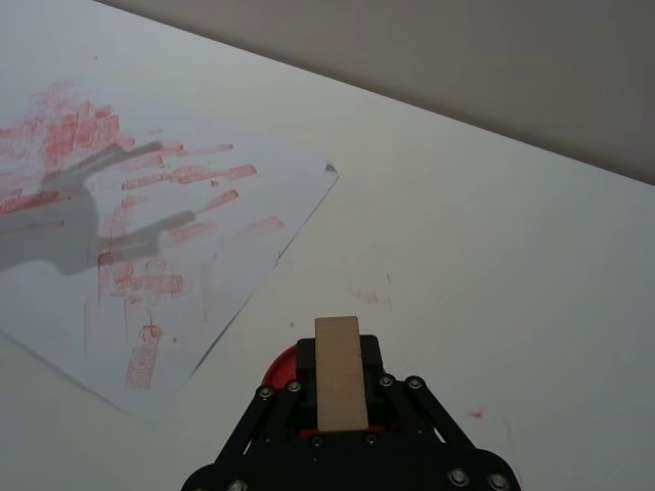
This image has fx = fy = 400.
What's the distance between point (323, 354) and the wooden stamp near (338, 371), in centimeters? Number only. 0.9
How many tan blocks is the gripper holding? Just one
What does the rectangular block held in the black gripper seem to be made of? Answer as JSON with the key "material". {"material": "wood"}
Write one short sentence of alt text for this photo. A black robot gripper holds a tan block over a white table, next to paper covered in red marks.
